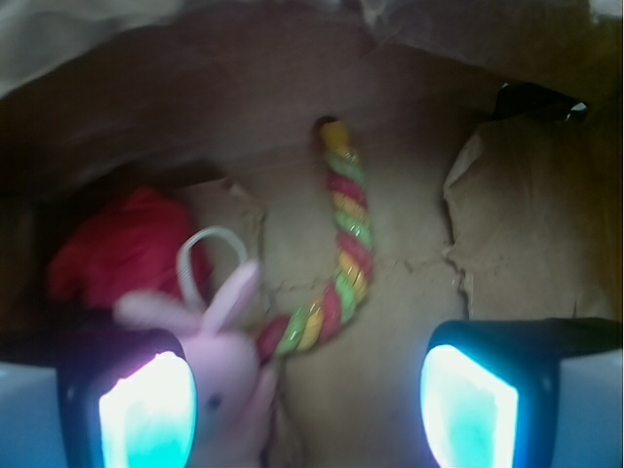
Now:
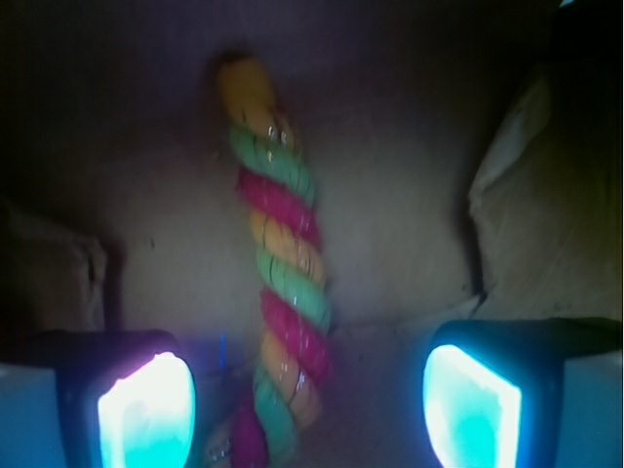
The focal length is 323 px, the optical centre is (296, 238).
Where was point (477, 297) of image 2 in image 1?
[451, 246]
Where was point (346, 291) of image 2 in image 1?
[380, 238]
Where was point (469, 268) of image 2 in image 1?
[447, 231]
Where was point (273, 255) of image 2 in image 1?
[346, 213]
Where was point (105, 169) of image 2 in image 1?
[257, 169]
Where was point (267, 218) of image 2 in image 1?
[344, 196]
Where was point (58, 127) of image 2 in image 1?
[232, 146]
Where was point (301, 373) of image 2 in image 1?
[360, 271]
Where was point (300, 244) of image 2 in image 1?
[360, 209]
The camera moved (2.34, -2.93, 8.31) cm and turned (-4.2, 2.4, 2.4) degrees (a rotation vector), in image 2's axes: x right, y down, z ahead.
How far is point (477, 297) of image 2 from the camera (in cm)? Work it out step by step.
Same point in image 1: (451, 246)
Lens distortion: small
With the camera's turn undone = (451, 246) rotated by (4.2, -2.4, -2.4) degrees = (435, 216)
Disparity in y = 216 − 297 = -81 px
Pixels from centre = 216 − 238 = -22 px
Depth = (focal length × move down − pixels from centre × move ahead) / disparity = (323 × (-2.93) − (-22) × 8.31) / (-81) = (-946.39 − (-182.82)) / (-81) = -763.57 / (-81) = 9.4 cm
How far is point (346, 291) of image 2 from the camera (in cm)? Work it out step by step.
Same point in image 1: (380, 238)
Lens distortion: small
With the camera's turn undone = (380, 238) rotated by (4.2, -2.4, -2.4) degrees = (365, 211)
Disparity in y = 211 − 291 = -80 px
Pixels from centre = 211 − 238 = -27 px
Depth = (focal length × move down − pixels from centre × move ahead) / disparity = (323 × (-2.93) − (-27) × 8.31) / (-80) = (-946.39 − (-224.37)) / (-80) = -722.02 / (-80) = 9.0 cm
